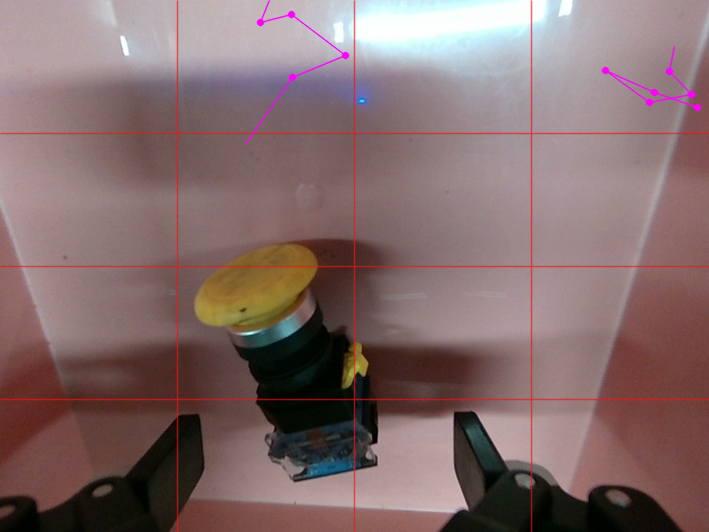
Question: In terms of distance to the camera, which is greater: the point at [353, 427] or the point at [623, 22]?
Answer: point at [353, 427]

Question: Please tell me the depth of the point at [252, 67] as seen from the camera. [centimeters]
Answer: 12.2

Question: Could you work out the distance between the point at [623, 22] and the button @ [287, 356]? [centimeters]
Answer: 12.8

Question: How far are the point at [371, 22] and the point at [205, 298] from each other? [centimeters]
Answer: 8.7

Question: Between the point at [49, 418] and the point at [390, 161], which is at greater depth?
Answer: point at [49, 418]

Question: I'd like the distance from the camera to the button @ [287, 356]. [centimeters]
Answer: 12.5

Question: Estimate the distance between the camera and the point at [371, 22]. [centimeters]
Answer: 11.5

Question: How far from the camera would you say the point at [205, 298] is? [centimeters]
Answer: 11.7

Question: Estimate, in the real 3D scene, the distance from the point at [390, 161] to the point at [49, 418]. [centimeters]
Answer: 17.1

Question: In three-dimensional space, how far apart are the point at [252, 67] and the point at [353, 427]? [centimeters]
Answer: 11.4

